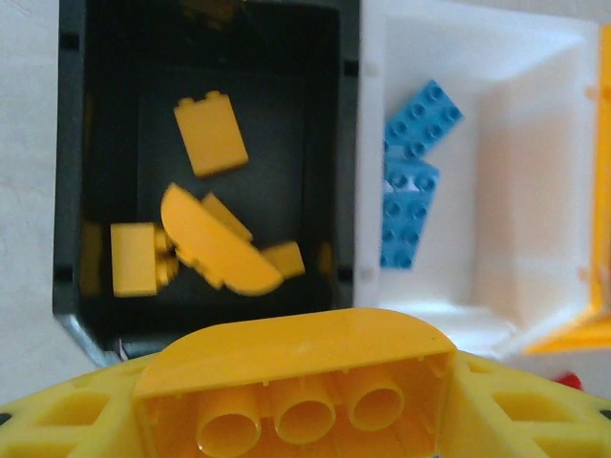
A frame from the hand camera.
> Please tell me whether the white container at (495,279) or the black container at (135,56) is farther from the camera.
The white container.
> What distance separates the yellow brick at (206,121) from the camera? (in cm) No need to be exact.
21cm.
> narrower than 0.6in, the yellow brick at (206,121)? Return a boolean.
False
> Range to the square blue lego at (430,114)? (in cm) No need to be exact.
23cm.
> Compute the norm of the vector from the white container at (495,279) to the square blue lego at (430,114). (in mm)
114mm.
